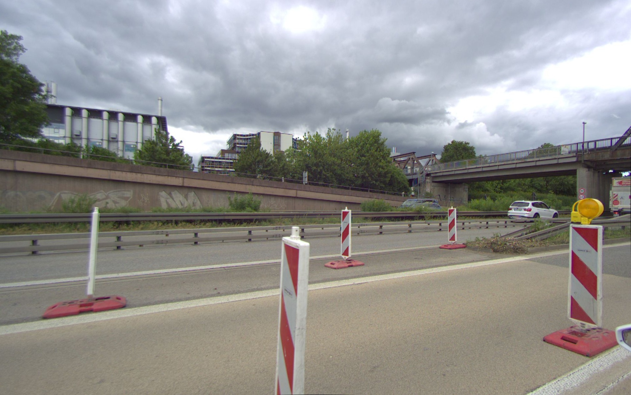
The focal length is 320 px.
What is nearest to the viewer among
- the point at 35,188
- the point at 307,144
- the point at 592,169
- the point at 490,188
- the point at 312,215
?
the point at 312,215

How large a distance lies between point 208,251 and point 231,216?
7.04 meters

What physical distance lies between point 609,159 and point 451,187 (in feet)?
79.4

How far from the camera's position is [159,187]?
2519cm

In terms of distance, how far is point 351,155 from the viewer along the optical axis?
5086cm

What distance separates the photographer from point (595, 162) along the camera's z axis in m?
36.8

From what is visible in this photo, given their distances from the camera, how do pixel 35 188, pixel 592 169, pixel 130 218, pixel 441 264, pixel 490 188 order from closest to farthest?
pixel 441 264 → pixel 130 218 → pixel 35 188 → pixel 592 169 → pixel 490 188

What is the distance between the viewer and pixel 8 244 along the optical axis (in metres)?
9.67

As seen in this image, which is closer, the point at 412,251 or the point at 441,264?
the point at 441,264

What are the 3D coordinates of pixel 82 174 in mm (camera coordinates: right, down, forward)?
(-16525, -1707, 22704)

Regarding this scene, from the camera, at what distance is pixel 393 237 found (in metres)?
12.5

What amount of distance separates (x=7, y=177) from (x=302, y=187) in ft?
69.0

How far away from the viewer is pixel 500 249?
9516mm

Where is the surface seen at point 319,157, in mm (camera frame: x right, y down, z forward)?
(184, -5678, 44848)

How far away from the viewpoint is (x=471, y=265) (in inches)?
288

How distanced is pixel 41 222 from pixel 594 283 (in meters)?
16.7

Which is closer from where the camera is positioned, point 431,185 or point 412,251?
point 412,251

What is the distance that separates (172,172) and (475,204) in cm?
2419

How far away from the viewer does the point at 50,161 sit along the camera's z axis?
21.5 m

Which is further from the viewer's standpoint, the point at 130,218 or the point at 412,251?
the point at 130,218

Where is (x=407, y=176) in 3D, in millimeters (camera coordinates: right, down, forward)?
(17355, -4347, 62941)

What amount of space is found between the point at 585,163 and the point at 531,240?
37.2 meters

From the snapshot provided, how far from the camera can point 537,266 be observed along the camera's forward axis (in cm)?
731
